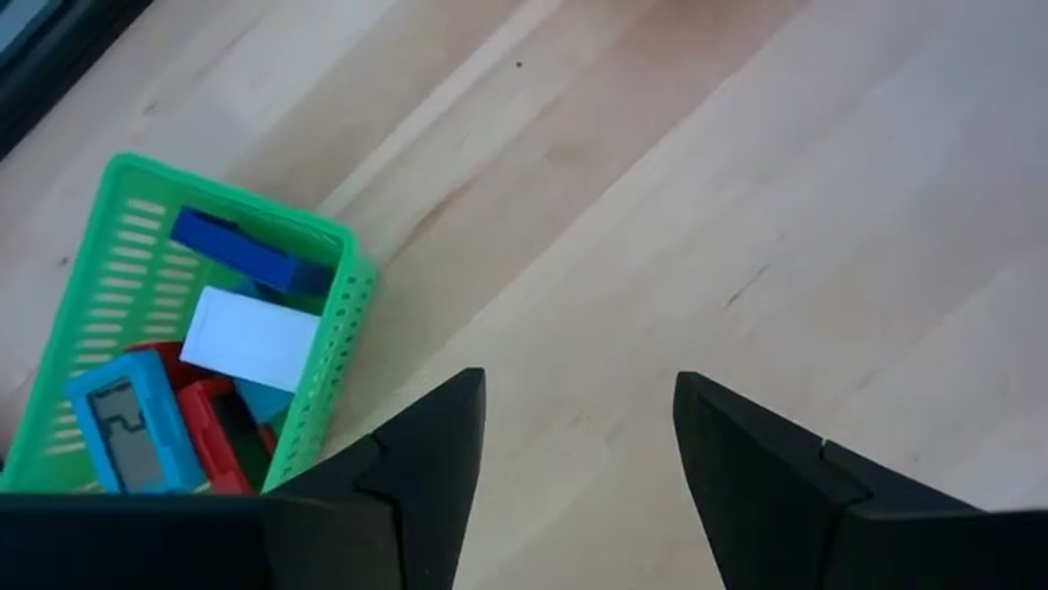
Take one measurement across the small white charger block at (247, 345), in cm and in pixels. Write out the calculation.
Actual size ~ 3.4 cm
Endpoints: (239, 377), (260, 301)
Apparent size = sqrt((260 - 239)**2 + (377 - 301)**2) = 79 px
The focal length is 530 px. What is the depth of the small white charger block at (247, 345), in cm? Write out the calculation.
Distance = focal length * actual size / apparent size = 530 * 3.4 / 79 = 22.8 cm
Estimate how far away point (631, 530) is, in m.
0.239
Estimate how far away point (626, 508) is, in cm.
24.0
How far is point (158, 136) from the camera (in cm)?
27.5
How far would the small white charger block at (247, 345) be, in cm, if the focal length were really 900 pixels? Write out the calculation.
Distance = focal length * actual size / apparent size = 900 * 3.4 / 79 = 38.7 cm
